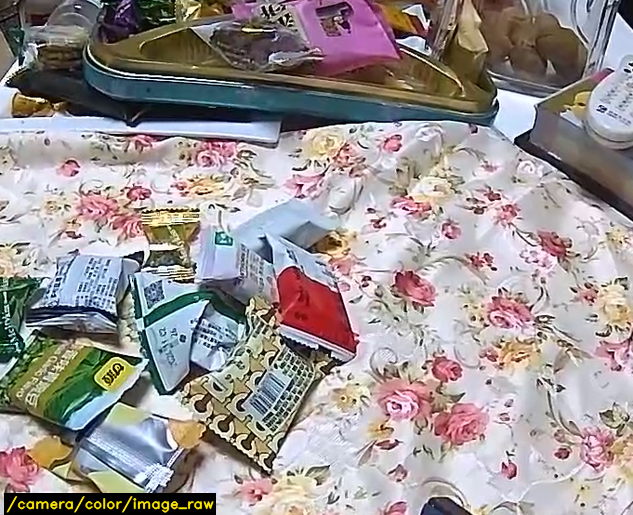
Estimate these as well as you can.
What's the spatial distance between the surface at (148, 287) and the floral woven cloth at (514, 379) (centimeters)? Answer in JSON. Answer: {"result_cm": 18.8}
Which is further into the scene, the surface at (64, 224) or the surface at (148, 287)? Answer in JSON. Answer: {"result": "surface at (64, 224)"}
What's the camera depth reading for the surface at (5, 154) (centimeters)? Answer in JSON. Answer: {"result_cm": 42.4}
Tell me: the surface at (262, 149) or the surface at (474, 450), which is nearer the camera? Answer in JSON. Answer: {"result": "surface at (474, 450)"}
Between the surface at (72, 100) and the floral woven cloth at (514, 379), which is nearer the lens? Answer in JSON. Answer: {"result": "floral woven cloth at (514, 379)"}
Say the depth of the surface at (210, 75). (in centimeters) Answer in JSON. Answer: {"result_cm": 44.2}
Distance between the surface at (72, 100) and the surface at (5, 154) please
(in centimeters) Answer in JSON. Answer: {"result_cm": 7.5}
